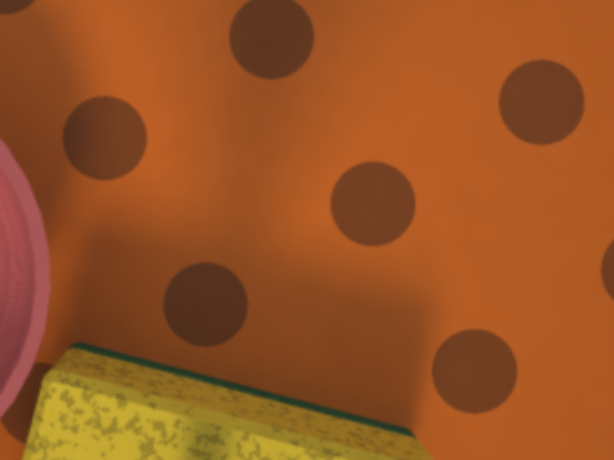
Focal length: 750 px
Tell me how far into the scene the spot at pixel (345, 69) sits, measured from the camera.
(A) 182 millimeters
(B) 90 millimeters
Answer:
A
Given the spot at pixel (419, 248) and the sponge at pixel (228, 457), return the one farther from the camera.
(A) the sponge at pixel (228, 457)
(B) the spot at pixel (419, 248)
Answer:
B
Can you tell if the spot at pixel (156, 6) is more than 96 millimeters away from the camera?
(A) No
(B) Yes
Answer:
B
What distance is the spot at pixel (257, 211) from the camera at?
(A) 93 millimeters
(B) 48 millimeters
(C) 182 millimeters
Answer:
C
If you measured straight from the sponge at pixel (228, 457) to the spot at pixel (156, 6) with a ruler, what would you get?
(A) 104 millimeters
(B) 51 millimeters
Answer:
A
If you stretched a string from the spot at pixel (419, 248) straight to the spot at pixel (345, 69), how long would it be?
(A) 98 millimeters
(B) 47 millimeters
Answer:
B
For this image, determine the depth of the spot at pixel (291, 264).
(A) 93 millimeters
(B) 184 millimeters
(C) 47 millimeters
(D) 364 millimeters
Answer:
B
